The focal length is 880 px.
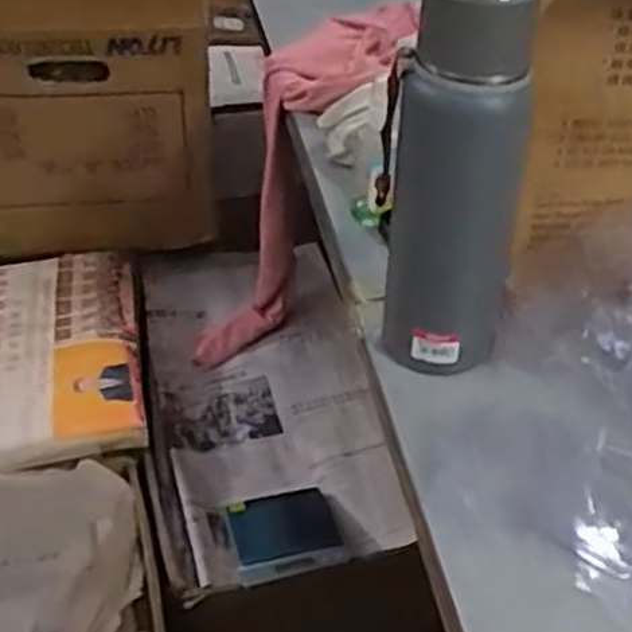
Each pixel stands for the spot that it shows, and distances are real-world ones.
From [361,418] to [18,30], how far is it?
2.014 feet

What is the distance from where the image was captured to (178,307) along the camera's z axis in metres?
1.275

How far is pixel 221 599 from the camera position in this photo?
890 millimetres

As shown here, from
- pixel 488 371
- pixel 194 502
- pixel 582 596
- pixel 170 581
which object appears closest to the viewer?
pixel 582 596

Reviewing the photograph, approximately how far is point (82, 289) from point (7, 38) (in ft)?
1.053

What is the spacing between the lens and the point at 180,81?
3.620ft

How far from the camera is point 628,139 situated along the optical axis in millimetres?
617

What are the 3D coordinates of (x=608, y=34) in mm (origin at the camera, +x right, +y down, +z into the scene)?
(196, -189, 560)

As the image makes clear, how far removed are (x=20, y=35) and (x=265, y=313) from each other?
1.510 feet

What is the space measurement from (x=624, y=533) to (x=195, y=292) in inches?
34.28

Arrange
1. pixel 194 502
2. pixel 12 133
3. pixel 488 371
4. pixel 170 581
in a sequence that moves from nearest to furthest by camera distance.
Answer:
pixel 488 371 → pixel 170 581 → pixel 194 502 → pixel 12 133

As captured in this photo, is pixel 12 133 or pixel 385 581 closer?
pixel 385 581

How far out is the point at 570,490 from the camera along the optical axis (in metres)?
0.523

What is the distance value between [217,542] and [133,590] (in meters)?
0.194

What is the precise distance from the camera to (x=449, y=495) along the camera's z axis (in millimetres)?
542

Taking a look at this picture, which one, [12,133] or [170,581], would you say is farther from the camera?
[12,133]

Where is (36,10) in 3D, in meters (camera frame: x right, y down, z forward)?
(-0.318, -0.353, 1.027)

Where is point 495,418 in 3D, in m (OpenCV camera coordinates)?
(0.119, 0.067, 0.577)

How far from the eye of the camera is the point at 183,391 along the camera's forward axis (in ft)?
3.730

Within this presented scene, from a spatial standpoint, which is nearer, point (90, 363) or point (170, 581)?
point (170, 581)

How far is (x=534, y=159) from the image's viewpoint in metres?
0.620

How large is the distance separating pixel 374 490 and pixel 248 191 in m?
0.598

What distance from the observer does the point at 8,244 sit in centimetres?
125.9
